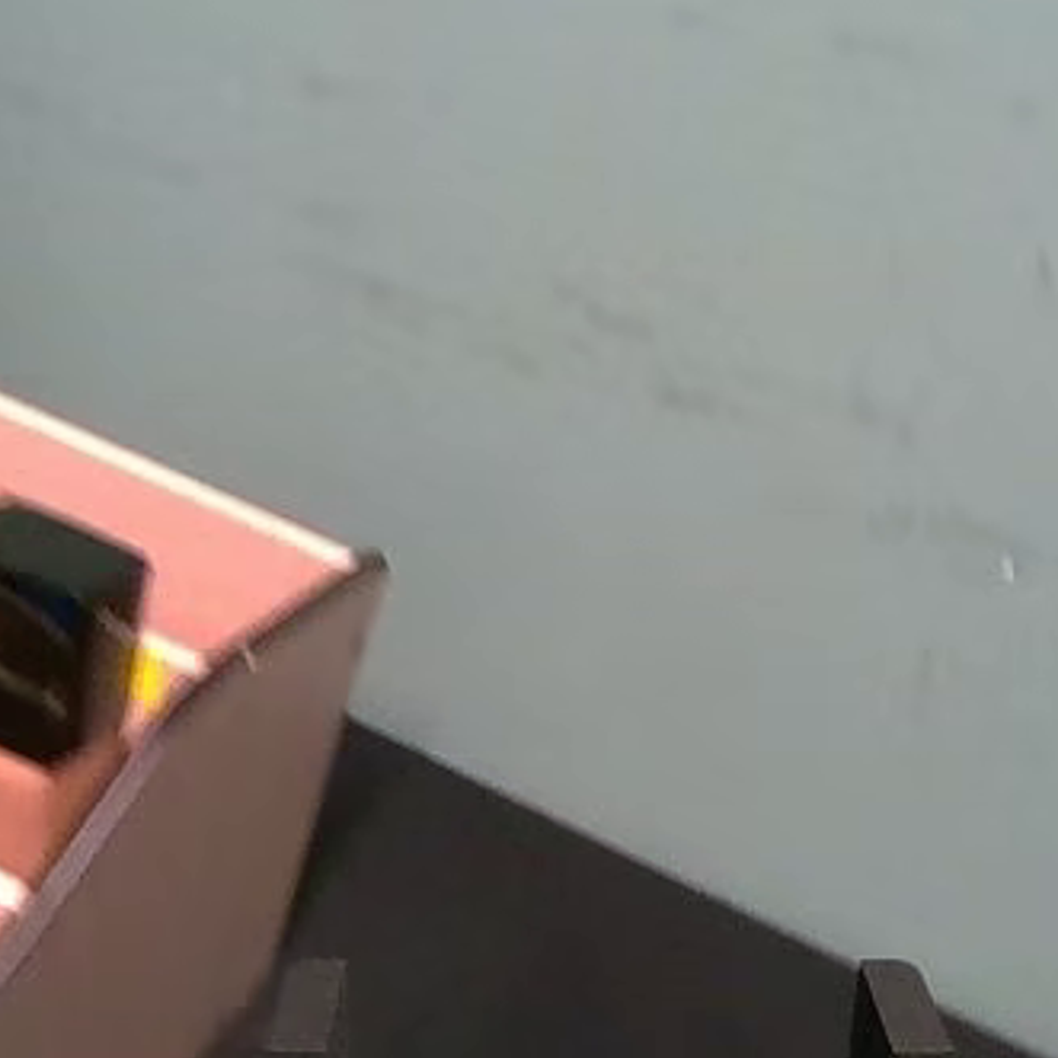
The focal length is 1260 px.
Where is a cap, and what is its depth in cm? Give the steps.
Pixel: (30, 599)
Endpoints: (8, 749), (45, 509)
Apparent size = √((45 − 8)² + (749 − 509)²) = 243 px
Physical size ≈ 4.8 cm
Depth = focal length × physical size ÷ apparent size = 1260 × 4.8 ÷ 243 = 24.9 cm
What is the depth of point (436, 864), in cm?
43.0
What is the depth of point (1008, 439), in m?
0.40
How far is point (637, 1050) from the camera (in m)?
0.38
